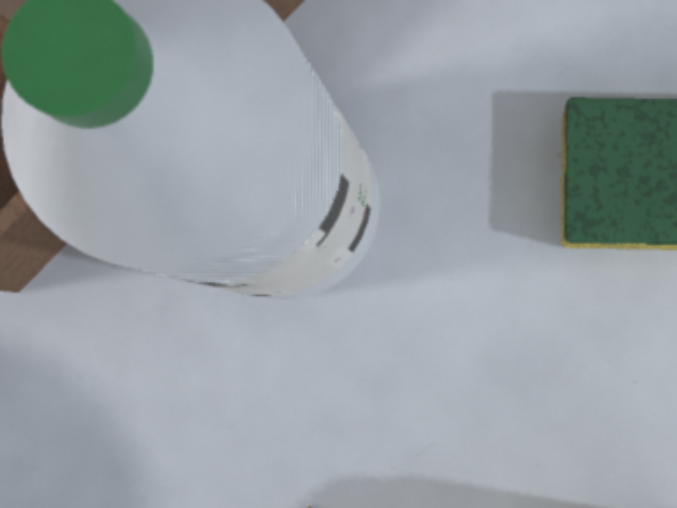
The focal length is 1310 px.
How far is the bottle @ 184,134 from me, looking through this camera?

33.2 cm

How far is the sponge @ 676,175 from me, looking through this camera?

55.3 cm

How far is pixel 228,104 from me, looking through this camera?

34.1 cm

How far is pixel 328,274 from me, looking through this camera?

55.4 cm

